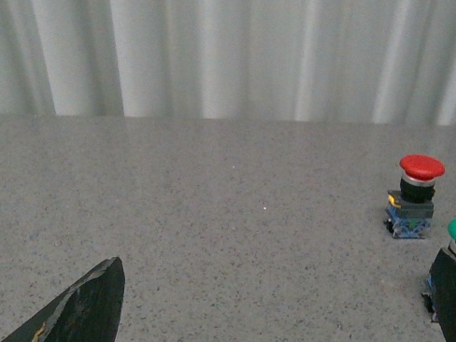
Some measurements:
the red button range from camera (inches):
13.1
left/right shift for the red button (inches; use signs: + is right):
+6.2
